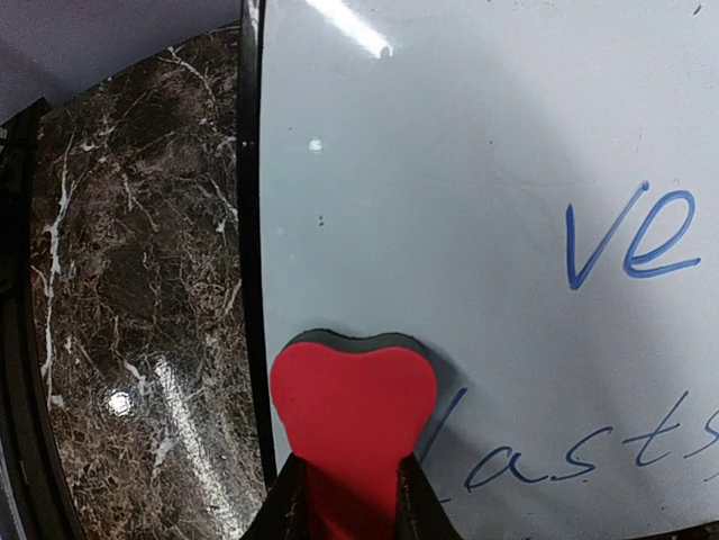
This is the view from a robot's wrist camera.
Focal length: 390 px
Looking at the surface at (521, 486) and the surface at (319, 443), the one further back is the surface at (521, 486).
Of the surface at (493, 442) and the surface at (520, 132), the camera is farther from the surface at (493, 442).
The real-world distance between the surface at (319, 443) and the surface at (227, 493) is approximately 14 centimetres.
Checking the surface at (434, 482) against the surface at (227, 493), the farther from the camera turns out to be the surface at (227, 493).
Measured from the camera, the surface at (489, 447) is 10 centimetres away.
